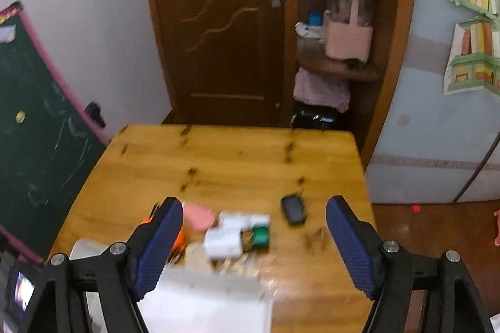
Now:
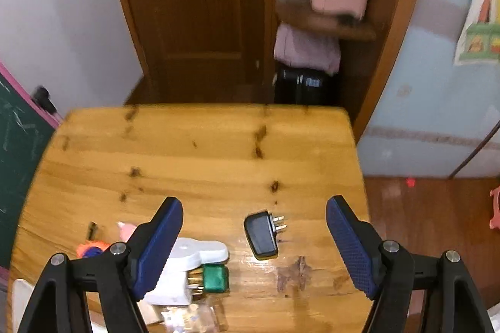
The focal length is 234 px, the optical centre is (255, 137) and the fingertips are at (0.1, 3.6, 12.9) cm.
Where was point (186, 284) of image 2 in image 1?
[239, 239]
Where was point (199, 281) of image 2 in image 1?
[249, 237]
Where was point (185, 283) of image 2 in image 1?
[239, 239]
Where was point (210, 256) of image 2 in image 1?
[257, 221]
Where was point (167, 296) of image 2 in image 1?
[224, 248]
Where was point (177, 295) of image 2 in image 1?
[233, 246]
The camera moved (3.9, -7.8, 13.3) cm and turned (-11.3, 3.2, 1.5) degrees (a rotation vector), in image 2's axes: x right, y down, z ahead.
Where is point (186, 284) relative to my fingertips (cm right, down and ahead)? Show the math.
Match in image 1: (239, 239)
Lens distortion: too large to triangulate
Depth: about 21.7 cm
Right of the camera: about -7.8 cm
Down from the camera: about 16.5 cm
Offset = (right, down, depth) - fingertips = (-7.8, 16.5, 21.7) - (0.1, 3.6, 12.9) = (-7.9, 12.9, 8.8) cm
Between the fingers? no
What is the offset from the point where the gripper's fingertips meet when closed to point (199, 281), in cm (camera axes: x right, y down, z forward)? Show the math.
Match in image 1: (249, 237)
Lens distortion: too large to triangulate
Depth: about 22.7 cm
Right of the camera: about -6.5 cm
Down from the camera: about 16.6 cm
Offset = (right, down, depth) - fingertips = (-6.5, 16.6, 22.7) - (0.1, 3.6, 12.9) = (-6.6, 13.0, 9.8) cm
Between the fingers? no
